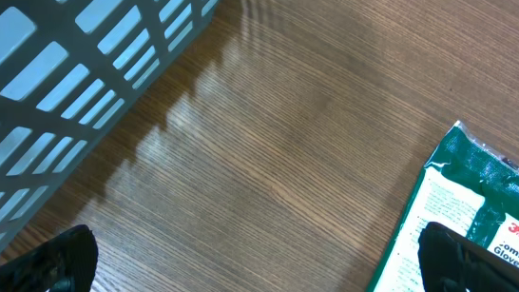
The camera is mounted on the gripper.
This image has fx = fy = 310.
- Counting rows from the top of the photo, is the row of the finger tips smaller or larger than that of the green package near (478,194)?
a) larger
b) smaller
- a) larger
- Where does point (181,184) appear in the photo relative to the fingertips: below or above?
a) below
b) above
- b) above
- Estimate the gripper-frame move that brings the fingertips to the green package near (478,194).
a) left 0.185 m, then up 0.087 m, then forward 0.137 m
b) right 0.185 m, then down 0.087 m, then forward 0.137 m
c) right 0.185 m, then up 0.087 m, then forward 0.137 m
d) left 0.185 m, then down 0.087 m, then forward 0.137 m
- b) right 0.185 m, then down 0.087 m, then forward 0.137 m
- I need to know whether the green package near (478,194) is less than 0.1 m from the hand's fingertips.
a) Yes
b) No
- b) No
